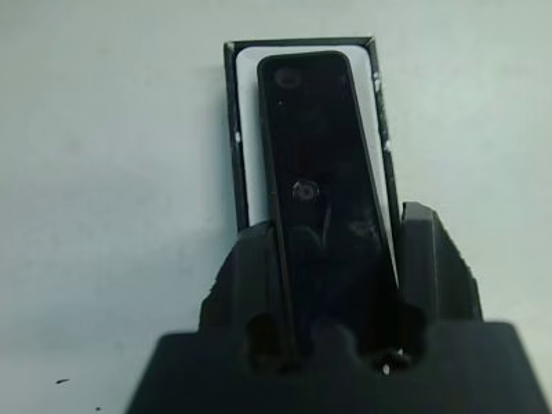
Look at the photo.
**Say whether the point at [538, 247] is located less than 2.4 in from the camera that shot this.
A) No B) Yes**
A

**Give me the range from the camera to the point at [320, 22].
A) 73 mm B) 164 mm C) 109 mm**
B

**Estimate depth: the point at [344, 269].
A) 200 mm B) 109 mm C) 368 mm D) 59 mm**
B

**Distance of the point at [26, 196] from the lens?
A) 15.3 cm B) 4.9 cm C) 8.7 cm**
A

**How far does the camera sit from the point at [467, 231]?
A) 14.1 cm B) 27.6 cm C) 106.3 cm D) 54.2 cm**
A

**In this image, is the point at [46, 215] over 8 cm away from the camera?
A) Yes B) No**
A

